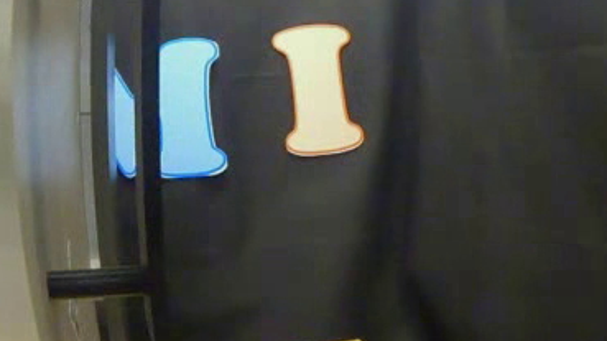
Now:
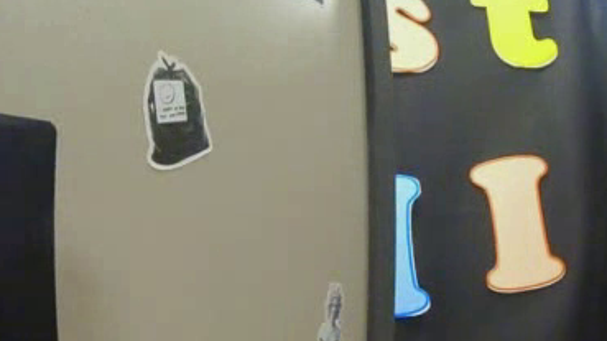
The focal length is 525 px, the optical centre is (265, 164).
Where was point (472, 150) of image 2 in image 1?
[276, 18]
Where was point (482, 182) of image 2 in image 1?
[284, 48]
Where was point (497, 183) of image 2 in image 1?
[299, 50]
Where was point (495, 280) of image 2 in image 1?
[294, 143]
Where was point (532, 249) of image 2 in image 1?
[331, 115]
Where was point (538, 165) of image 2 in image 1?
[341, 35]
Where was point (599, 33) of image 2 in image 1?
out of view
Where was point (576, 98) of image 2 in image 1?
out of view
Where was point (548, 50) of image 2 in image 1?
out of view
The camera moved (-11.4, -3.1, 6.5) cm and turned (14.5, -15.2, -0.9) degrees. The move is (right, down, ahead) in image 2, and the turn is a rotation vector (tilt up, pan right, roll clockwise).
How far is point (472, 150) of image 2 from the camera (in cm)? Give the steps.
Match in image 1: (276, 18)
Lens distortion: too large to triangulate
Depth by eye ≈ 102.5 cm
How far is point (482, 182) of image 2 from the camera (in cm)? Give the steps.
Match in image 1: (284, 48)
Lens distortion: too large to triangulate
Depth by eye ≈ 99.5 cm
